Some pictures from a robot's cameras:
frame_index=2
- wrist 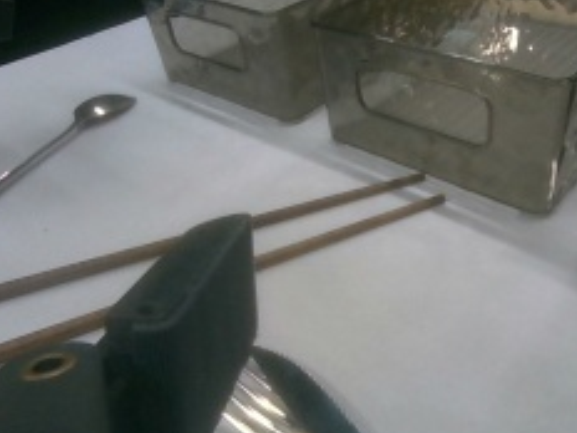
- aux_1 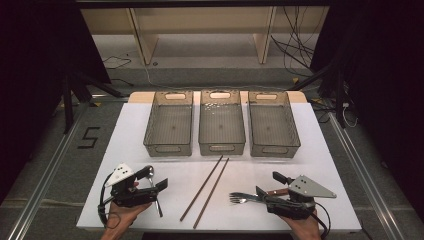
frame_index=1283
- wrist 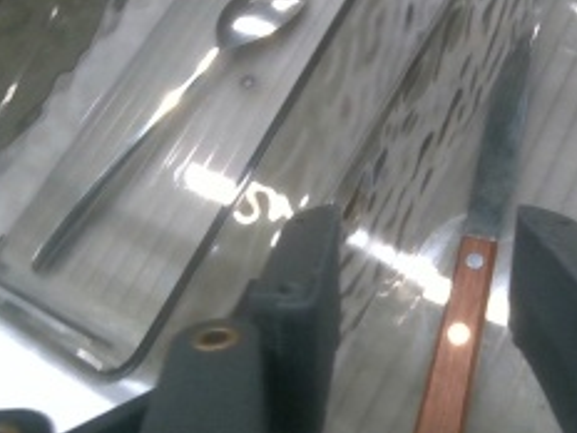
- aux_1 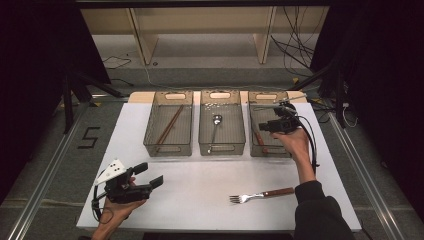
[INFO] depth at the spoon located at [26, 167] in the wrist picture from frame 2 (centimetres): 38.0
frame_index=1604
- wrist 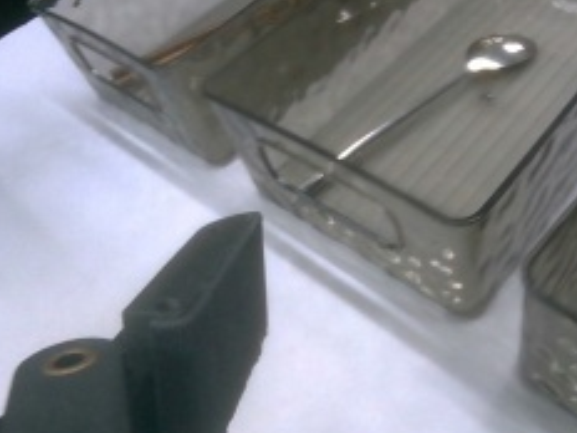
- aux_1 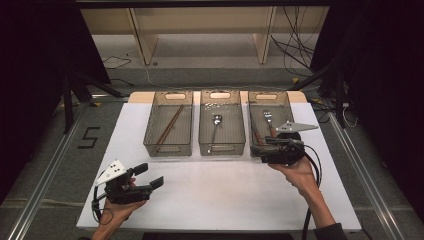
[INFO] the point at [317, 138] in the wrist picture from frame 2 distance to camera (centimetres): 35.3
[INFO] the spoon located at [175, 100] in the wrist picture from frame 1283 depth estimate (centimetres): 28.0
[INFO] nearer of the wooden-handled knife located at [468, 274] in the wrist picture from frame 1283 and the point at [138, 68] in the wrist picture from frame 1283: wooden-handled knife located at [468, 274] in the wrist picture from frame 1283
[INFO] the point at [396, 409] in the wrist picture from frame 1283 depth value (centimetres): 18.8
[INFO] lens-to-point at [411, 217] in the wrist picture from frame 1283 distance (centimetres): 19.5
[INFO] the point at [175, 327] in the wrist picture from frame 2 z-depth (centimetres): 6.6
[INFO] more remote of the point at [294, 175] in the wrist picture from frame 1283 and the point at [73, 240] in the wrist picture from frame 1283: point at [73, 240] in the wrist picture from frame 1283
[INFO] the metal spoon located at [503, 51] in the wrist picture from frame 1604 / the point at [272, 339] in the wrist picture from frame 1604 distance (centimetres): 23.0
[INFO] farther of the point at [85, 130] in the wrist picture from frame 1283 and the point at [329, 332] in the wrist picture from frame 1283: point at [85, 130] in the wrist picture from frame 1283
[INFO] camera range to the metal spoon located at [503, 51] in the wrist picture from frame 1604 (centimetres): 32.9
